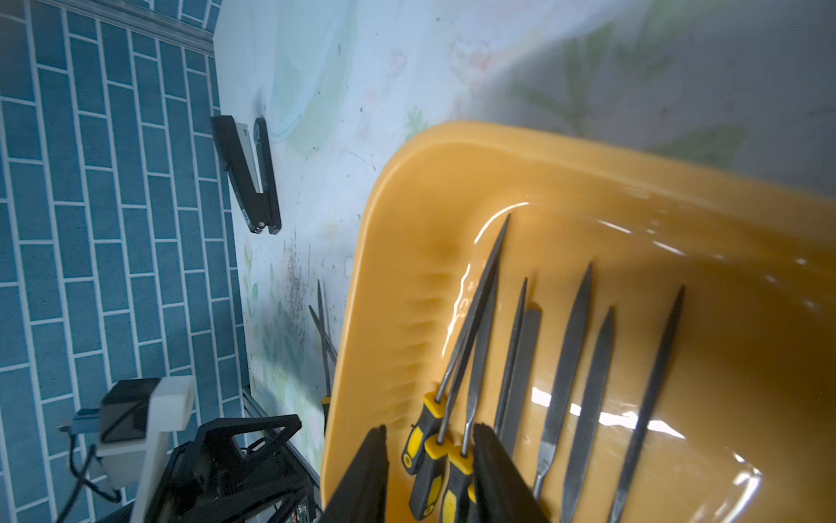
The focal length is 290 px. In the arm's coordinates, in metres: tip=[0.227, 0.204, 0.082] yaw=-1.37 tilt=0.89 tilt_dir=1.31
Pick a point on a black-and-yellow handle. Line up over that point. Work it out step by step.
Black-and-yellow handle: at (428, 426)
Spot straight below the gripper: (532, 371)
Error right in the image ≈ -0.059 m
Error up in the image ≈ -0.048 m
Image right, in the arm's axes = (cos(yaw), sin(yaw)) = (cos(-1.37), sin(-1.37)) = (0.199, -0.980)
Image up, in the arm's axes = (-sin(yaw), cos(yaw)) = (0.980, 0.199)
Move = error right × image right + error up × image up = -0.059 × (0.199, -0.980) + (-0.048) × (0.980, 0.199) = (-0.059, 0.048) m
New position = tip + move = (0.227, 0.204) + (-0.059, 0.048) = (0.168, 0.252) m
Length of the move = √((-0.059)² + 0.048²) = 0.076 m
Already lined up (within 0.02 m)? 0.076 ≥ 0.02, so no
